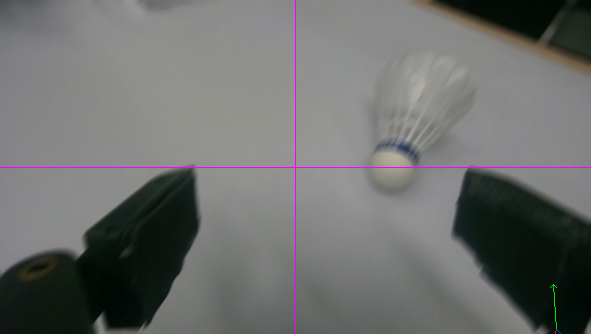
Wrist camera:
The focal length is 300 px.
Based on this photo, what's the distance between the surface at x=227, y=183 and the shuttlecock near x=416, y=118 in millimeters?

~115 mm

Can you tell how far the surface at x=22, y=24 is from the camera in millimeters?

~275 mm

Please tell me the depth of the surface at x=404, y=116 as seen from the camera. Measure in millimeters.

~177 mm

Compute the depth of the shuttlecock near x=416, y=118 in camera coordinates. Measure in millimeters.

~175 mm

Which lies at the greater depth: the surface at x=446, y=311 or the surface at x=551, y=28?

the surface at x=551, y=28

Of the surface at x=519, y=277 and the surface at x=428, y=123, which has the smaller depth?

the surface at x=519, y=277

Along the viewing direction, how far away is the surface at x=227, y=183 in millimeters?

~176 mm

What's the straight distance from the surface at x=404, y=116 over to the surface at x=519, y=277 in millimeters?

~122 mm

